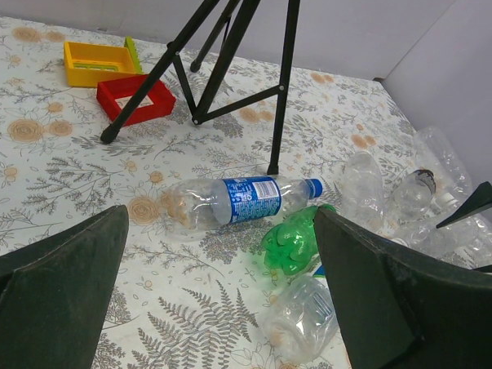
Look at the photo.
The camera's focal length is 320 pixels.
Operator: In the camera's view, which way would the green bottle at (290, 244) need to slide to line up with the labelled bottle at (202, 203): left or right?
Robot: left
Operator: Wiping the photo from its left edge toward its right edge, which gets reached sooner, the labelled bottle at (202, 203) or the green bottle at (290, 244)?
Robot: the labelled bottle
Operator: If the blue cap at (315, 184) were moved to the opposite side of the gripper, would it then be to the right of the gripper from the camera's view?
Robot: no
